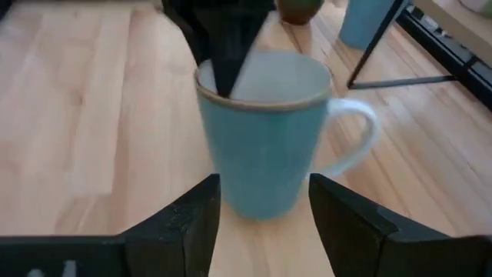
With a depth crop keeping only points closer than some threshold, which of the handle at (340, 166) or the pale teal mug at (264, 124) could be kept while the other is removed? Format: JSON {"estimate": "the pale teal mug"}
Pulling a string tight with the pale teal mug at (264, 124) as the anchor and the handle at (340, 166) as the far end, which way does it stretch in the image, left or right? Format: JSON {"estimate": "right"}
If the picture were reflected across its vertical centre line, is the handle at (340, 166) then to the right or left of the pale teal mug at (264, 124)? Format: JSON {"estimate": "left"}
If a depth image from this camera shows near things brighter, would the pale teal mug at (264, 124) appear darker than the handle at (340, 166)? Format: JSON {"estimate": "no"}
